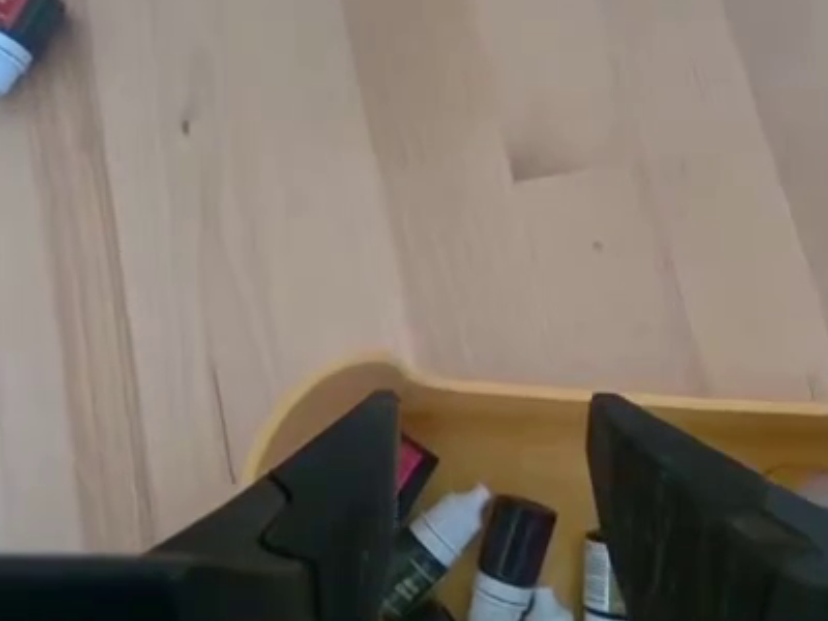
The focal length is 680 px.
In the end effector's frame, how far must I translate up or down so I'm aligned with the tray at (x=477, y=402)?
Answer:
Down 30 mm.
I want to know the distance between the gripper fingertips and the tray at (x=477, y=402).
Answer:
About 78 mm.
